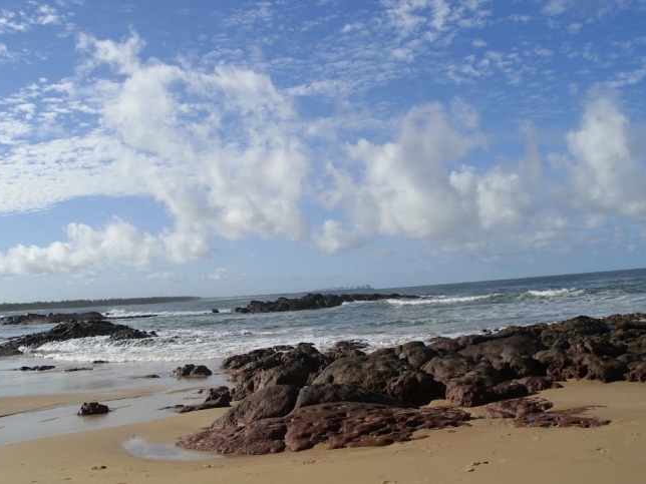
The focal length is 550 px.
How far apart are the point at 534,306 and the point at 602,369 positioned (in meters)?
26.0

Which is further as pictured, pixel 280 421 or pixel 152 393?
pixel 152 393

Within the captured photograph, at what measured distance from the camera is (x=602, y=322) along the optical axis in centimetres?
2096

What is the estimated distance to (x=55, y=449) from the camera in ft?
26.4

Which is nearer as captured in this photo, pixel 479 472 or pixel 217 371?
pixel 479 472

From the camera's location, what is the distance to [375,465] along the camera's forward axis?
19.4 ft

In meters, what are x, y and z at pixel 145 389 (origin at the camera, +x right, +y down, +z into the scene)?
(-4.55, 3.80, 14.05)

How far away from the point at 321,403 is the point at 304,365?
13.3 feet

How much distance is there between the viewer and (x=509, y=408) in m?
8.19

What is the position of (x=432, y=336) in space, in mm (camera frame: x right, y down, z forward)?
(4457, 3833, 22147)

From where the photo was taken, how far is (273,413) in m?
8.26

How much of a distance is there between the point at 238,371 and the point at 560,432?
1027cm

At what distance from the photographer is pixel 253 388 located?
37.5 feet

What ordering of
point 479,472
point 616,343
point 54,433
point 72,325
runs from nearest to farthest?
point 479,472, point 54,433, point 616,343, point 72,325

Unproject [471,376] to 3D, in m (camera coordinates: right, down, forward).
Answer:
(2.65, 2.39, 9.71)

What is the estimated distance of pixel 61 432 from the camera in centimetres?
951

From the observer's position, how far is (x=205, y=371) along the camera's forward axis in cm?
1600

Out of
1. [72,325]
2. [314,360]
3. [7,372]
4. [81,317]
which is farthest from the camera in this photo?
[81,317]

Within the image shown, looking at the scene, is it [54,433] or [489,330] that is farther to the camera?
[489,330]

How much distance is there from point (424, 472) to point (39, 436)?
6.98 metres

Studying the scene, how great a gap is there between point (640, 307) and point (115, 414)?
1142 inches

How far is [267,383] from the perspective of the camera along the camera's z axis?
37.0ft

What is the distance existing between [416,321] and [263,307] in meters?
35.2
